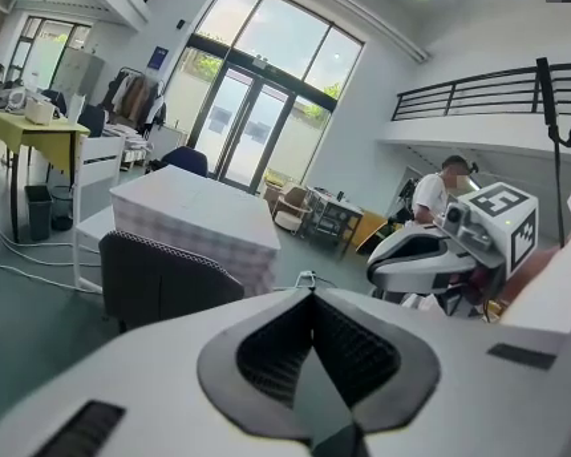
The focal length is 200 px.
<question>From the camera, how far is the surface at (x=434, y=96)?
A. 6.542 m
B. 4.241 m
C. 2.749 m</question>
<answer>C. 2.749 m</answer>
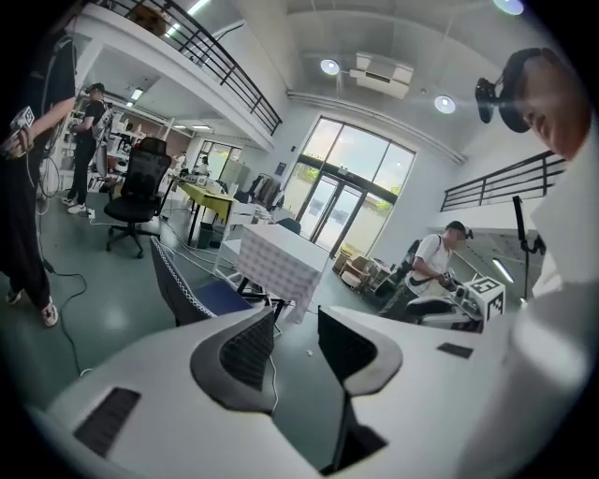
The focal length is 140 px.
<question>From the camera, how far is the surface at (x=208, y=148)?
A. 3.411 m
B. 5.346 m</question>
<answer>B. 5.346 m</answer>
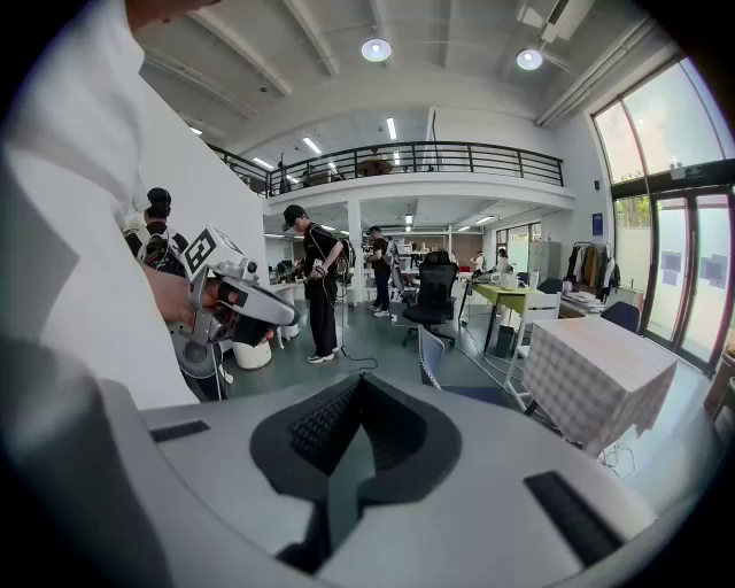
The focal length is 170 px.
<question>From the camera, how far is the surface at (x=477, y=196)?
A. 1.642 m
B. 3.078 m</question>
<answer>B. 3.078 m</answer>
